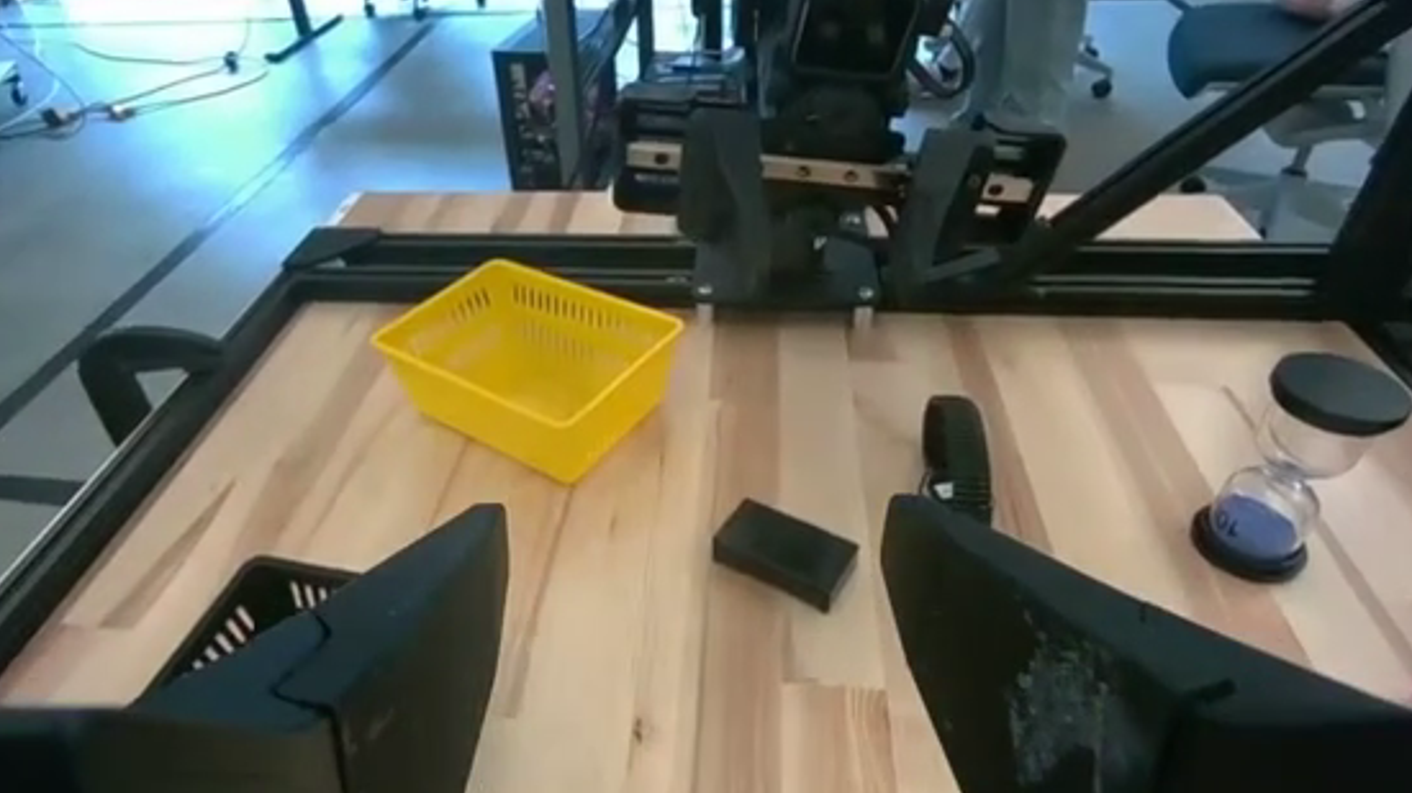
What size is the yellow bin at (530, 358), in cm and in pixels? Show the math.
Actual size ≈ 16.4 cm
Opposite edges: (392, 322), (650, 410)
Size in the image = √((650 - 392)² + (410 - 322)²) = 273 px
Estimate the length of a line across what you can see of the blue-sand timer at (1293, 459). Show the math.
Actual size ≈ 10.6 cm
Opposite edges: (1220, 565), (1361, 363)
Size in the image = √((1361 - 1220)² + (565 - 363)²) = 246 px
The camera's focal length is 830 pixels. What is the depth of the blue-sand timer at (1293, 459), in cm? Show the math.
Distance = focal length · actual size / size in the image = 830 · 10.6 / 246 = 35.8 cm
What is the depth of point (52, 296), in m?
2.472
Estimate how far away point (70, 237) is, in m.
2.781
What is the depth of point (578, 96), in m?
1.864
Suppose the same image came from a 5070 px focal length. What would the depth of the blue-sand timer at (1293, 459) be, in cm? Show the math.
Distance = focal length · actual size / size in the image = 5070 · 10.6 / 246 = 218.5 cm
